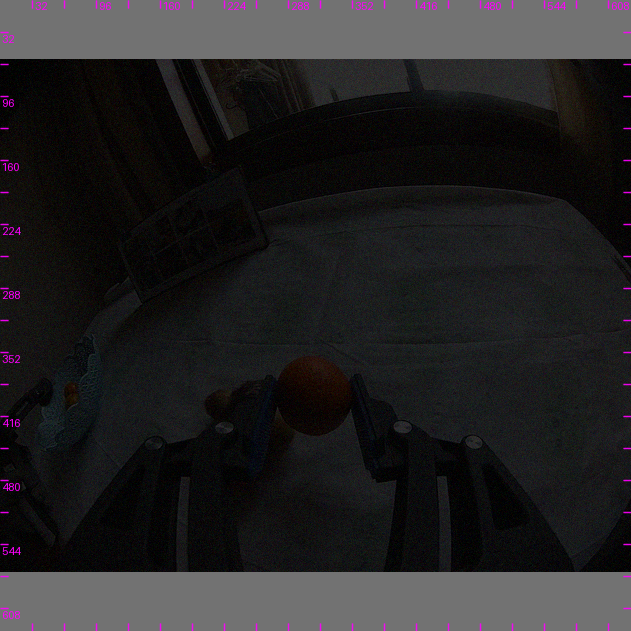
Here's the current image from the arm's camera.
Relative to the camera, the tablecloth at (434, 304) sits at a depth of 19.0 centimetres.
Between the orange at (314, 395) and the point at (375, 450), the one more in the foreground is the point at (375, 450).
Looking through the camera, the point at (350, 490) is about 11.4 centimetres away.
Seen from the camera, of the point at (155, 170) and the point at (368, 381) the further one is the point at (155, 170).
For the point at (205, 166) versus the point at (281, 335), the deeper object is the point at (205, 166).
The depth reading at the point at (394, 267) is 23.8 centimetres.
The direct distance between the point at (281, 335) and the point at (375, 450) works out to 16.2 centimetres.
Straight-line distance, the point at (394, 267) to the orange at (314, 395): 18.2 centimetres.
